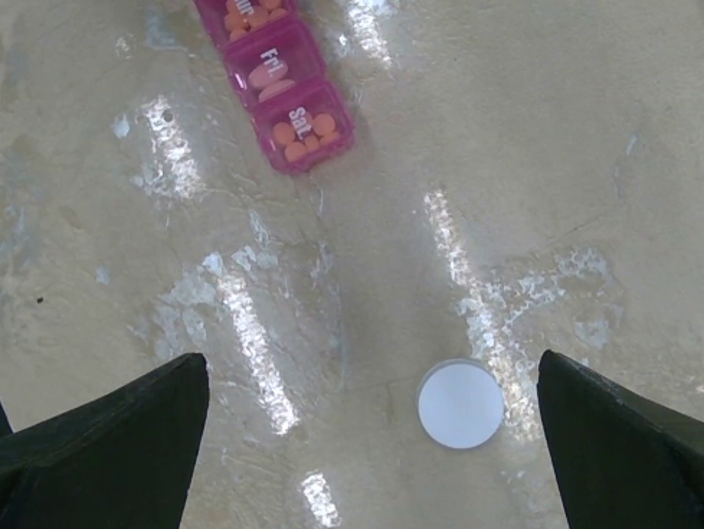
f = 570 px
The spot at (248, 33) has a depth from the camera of 10.0 in.
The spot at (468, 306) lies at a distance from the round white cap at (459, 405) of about 1.8 in.
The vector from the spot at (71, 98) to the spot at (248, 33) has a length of 3.7 in.
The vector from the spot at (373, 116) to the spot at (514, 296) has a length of 4.2 in.
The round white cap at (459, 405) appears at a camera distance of 9.8 in.
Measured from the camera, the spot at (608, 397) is 4.1 in away.
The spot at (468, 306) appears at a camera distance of 10.3 in.
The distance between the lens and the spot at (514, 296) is 10.2 in.
